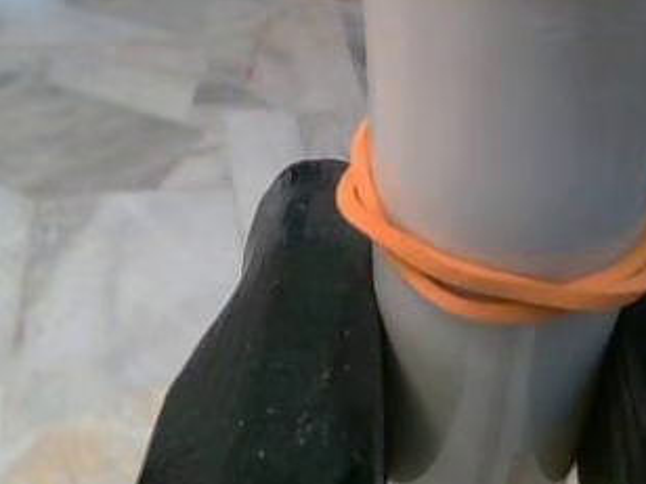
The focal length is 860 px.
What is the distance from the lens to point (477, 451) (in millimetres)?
76

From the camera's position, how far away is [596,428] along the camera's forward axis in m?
0.080

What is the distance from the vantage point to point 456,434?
74 millimetres

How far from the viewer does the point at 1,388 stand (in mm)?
1077

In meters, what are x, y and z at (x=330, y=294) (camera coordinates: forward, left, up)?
(0.069, -0.001, -0.004)

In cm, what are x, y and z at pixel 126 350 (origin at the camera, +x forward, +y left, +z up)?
(112.7, 24.3, -13.3)

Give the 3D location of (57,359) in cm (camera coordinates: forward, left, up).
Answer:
(111.4, 32.4, -14.1)

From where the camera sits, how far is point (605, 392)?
76 millimetres

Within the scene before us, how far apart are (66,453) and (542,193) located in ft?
3.378

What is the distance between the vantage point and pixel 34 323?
1.154 m

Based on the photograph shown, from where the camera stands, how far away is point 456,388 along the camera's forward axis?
0.229ft

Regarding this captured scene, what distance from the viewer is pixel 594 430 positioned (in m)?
0.080

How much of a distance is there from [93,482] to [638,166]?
1.004 metres

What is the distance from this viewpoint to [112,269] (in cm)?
124.0
